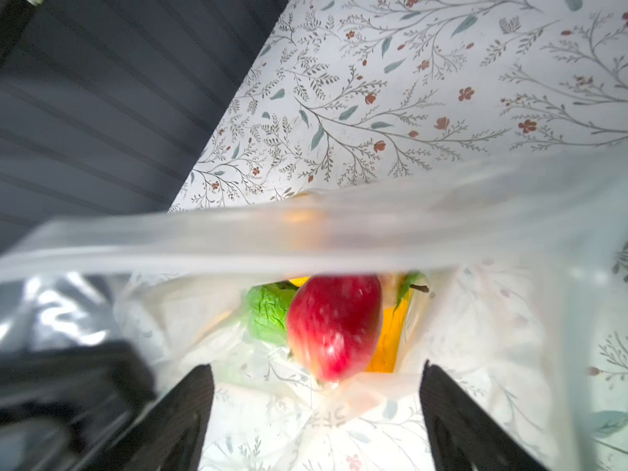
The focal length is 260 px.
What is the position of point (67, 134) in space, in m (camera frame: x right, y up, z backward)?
(-0.380, 0.147, -0.410)

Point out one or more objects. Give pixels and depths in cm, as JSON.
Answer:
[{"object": "red fruit", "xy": [333, 322], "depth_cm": 15.0}]

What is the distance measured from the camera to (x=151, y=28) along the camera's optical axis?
16.73 inches

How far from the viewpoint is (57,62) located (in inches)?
14.53

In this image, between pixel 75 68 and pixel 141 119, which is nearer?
pixel 75 68

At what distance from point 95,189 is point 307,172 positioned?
0.385 metres

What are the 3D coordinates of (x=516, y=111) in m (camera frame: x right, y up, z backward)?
(0.212, 0.121, -0.271)

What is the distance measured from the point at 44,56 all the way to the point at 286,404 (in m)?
0.531

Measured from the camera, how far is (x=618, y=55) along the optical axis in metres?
0.241

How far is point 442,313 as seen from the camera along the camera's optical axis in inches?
10.20

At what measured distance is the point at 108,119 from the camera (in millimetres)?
437

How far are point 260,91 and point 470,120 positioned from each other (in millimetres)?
351

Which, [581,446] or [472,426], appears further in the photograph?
[581,446]

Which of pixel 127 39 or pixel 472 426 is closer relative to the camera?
pixel 472 426

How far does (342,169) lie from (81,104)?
41.2 centimetres

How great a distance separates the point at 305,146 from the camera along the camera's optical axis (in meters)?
0.394

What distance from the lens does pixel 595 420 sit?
19.6 centimetres

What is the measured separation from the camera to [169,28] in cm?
44.2
